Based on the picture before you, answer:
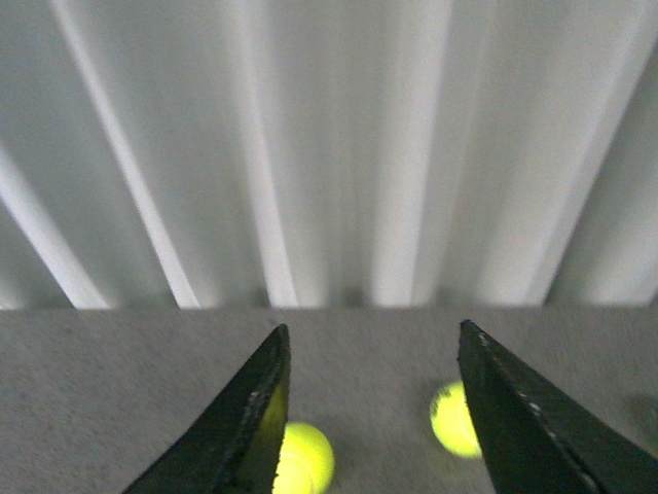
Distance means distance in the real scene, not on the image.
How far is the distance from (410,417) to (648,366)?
0.316 m

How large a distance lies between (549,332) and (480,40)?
38.9 centimetres

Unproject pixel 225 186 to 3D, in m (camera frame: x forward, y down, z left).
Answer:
(0.467, -0.075, 0.117)

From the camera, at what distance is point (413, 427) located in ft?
1.471

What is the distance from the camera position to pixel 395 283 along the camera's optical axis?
1.735 ft

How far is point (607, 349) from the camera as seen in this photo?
0.530m

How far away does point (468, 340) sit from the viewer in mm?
95

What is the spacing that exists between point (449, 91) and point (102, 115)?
1.076 ft

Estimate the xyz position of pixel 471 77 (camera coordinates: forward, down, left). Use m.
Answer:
(0.376, -0.161, -0.132)

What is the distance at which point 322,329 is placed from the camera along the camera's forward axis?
562mm

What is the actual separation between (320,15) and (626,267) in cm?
46.4

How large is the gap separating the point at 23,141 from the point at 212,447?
0.488 m

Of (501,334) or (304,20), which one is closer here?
(304,20)

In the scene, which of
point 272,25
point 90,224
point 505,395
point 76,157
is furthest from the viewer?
point 90,224

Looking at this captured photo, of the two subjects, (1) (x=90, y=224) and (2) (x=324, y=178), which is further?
(1) (x=90, y=224)

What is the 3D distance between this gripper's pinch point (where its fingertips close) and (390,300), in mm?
456

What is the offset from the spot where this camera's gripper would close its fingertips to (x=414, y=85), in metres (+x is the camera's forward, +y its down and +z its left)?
(0.272, -0.174, -0.070)

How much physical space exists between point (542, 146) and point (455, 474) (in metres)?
0.344

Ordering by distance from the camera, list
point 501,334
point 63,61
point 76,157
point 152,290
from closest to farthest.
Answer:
point 63,61
point 76,157
point 501,334
point 152,290

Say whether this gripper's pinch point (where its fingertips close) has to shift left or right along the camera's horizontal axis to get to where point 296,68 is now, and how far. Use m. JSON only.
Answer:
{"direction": "left", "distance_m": 0.038}

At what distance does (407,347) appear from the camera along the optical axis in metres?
0.538

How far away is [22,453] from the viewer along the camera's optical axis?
1.393ft

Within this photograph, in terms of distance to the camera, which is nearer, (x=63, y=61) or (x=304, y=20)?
(x=304, y=20)

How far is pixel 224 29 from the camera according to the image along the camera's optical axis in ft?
1.152

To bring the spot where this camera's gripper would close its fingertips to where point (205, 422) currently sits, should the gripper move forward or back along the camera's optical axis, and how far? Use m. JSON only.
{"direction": "back", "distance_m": 0.034}

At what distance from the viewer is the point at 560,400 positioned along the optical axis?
7.2 cm

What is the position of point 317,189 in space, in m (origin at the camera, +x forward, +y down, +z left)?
(0.459, -0.070, 0.013)
